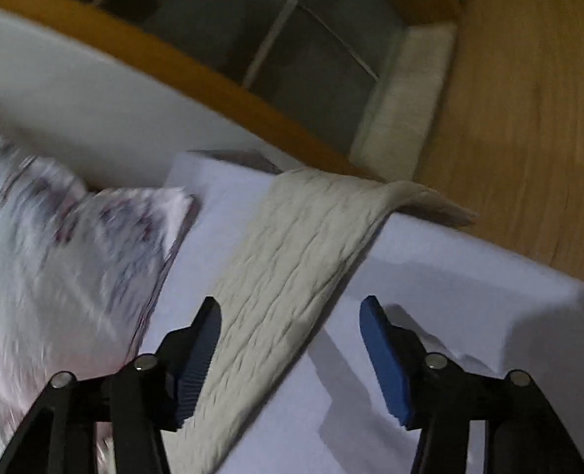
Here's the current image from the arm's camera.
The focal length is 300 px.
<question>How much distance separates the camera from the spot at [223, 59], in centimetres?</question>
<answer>64.4</answer>
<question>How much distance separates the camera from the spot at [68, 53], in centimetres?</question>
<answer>31.3</answer>
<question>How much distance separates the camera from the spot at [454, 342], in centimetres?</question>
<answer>10.2</answer>
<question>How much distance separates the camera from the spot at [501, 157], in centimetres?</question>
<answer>65.6</answer>
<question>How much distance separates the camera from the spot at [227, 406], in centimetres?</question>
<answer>17.3</answer>
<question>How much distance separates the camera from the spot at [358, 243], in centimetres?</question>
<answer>14.7</answer>
